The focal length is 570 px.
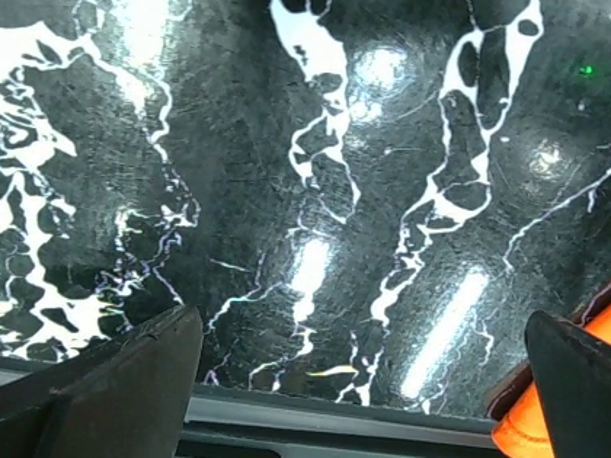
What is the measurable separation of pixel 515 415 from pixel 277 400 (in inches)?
4.85

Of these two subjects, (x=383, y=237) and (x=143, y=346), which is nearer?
(x=143, y=346)

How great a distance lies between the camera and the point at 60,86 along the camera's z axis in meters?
0.18

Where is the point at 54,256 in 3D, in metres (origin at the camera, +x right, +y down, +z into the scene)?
(-0.094, 0.011, 0.225)

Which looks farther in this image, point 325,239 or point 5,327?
point 5,327

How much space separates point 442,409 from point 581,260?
0.12 metres

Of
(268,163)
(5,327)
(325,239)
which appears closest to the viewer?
(268,163)

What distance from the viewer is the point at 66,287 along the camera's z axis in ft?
0.77

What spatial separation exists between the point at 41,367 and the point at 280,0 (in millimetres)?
201

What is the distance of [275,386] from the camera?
27.8cm

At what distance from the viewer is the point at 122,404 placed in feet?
0.35

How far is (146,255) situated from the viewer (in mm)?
224

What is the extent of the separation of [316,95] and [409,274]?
0.09 m

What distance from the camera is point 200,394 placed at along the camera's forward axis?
286 mm

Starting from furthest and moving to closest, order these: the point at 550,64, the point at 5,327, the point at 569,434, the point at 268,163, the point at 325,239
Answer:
the point at 5,327
the point at 325,239
the point at 268,163
the point at 550,64
the point at 569,434

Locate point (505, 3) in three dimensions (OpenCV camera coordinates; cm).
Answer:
(5.7, -6.5, 15.9)

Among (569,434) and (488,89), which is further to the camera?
(488,89)

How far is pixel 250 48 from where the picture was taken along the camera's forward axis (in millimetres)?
171

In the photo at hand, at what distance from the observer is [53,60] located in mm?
175

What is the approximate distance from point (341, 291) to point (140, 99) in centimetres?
10.6

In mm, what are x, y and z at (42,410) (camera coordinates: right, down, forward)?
(-37, 26, 84)

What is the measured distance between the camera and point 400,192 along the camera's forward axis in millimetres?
202

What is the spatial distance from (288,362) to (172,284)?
69 millimetres
